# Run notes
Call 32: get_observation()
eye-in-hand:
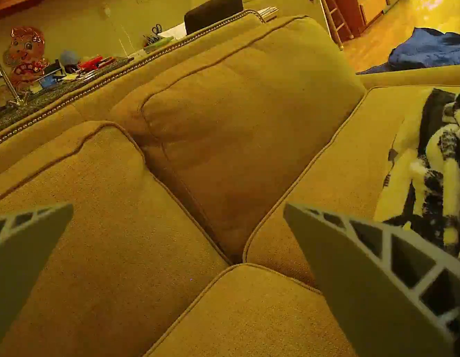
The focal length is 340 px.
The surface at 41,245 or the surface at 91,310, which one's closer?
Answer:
surface at 41,245
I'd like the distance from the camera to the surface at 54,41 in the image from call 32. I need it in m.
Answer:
1.803
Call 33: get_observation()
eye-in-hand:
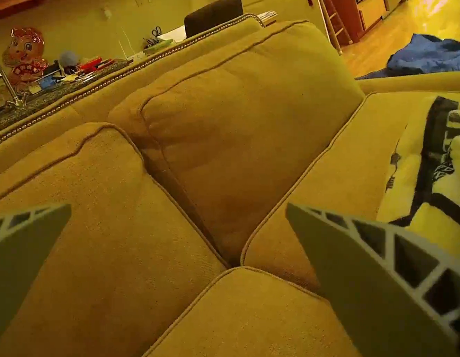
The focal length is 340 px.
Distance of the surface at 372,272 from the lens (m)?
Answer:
0.081
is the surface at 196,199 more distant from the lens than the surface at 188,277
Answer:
yes
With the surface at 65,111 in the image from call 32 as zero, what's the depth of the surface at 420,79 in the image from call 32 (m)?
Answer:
0.214
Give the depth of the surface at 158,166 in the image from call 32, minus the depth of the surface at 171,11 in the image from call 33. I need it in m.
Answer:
-1.777
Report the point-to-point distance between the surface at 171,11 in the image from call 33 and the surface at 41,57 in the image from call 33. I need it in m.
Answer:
1.076
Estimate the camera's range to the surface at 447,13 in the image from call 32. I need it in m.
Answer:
3.032
